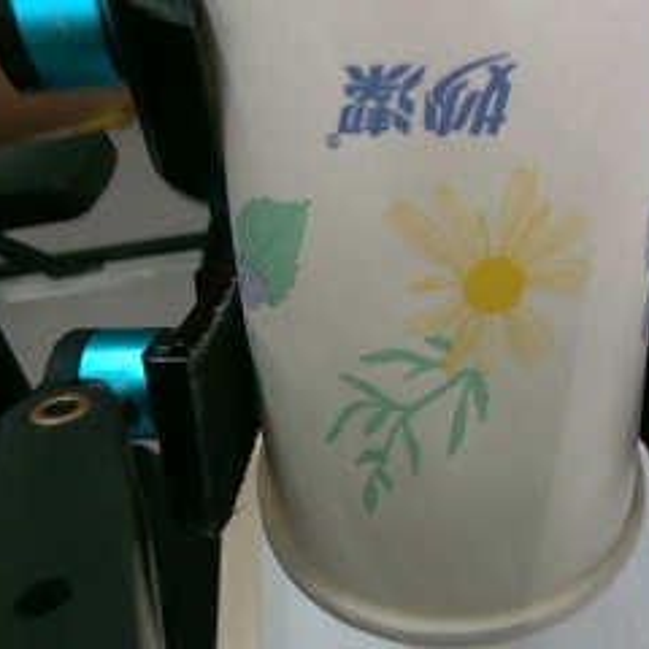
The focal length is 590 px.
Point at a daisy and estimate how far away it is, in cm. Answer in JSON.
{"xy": [490, 282], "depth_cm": 7.0}
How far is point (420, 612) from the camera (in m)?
0.085
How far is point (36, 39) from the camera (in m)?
0.082
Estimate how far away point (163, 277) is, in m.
1.364
